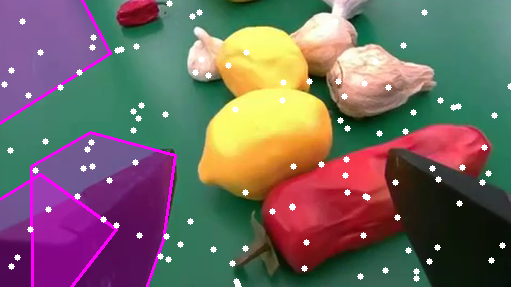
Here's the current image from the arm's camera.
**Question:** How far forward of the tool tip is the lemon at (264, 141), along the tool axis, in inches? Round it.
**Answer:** 2 inches

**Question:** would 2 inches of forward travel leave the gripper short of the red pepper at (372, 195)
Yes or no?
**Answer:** no

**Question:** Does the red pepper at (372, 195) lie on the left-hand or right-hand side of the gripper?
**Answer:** right

